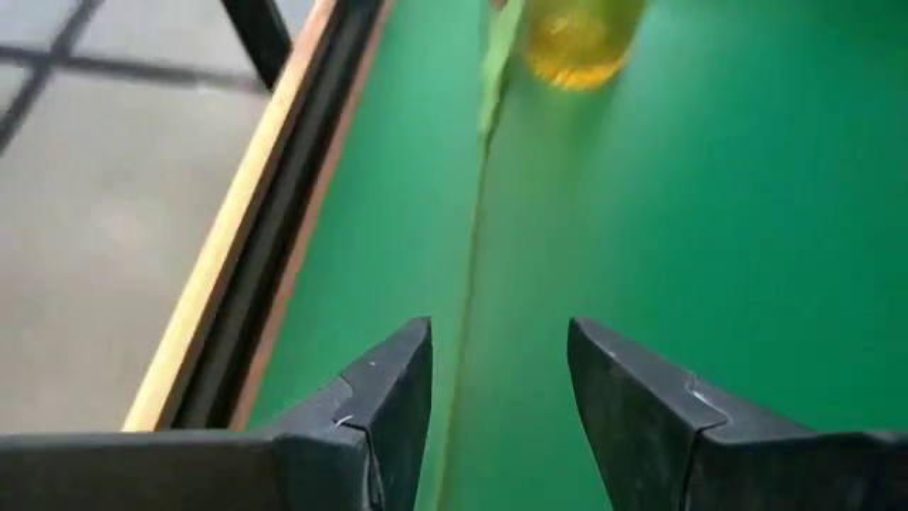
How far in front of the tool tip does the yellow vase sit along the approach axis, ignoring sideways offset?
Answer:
6.7 inches.
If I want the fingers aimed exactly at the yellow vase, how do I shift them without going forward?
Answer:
Shift 2.0 inches right and 3.3 inches up.
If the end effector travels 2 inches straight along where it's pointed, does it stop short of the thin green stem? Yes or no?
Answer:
Yes.
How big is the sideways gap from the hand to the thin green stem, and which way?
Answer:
Close to 0.1 inches left.
